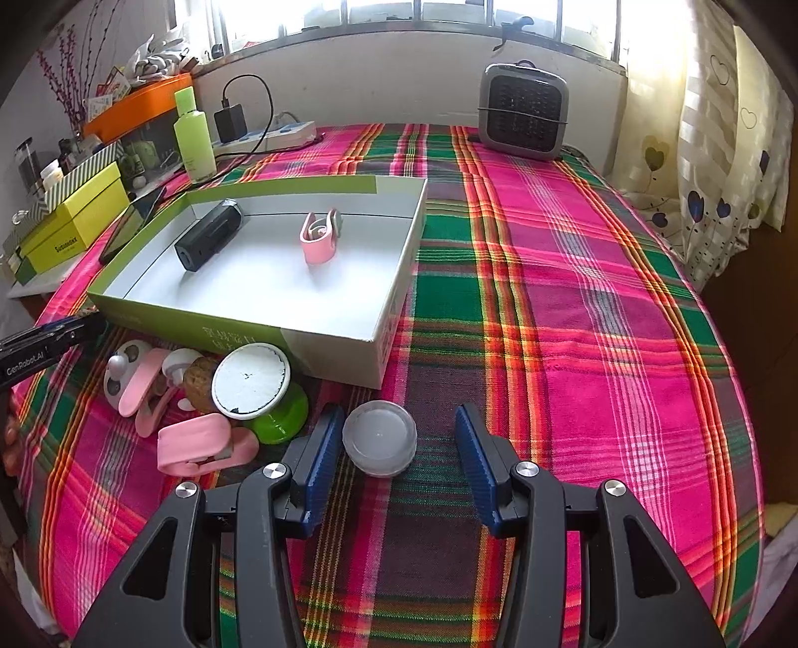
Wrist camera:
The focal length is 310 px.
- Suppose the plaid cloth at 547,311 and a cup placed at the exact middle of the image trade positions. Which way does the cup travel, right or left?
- Right
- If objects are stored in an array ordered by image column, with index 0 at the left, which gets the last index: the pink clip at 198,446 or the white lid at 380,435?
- The white lid
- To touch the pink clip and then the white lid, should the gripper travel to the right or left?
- Right
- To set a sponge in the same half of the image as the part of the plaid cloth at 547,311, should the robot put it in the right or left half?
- Right
